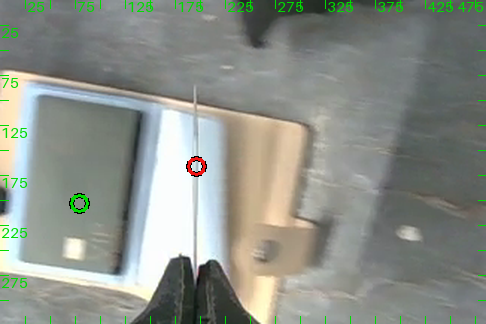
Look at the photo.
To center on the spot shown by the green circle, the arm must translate left.
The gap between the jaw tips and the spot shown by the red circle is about thirteen centimetres.
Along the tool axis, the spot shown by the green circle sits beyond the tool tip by eleven centimetres.
